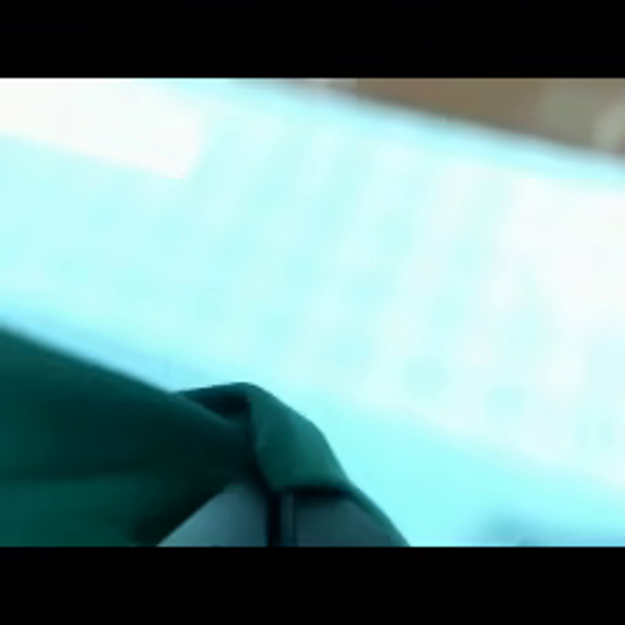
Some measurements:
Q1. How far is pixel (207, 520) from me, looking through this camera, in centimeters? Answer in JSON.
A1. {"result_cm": 14.3}

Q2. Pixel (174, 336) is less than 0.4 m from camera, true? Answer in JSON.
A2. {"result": false}

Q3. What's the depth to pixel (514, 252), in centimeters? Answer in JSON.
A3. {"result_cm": 67.1}

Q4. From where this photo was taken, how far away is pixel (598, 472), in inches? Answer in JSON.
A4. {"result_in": 22.8}

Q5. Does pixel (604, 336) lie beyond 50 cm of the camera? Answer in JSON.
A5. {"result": true}

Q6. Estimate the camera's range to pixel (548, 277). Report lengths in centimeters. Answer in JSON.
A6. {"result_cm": 65.7}

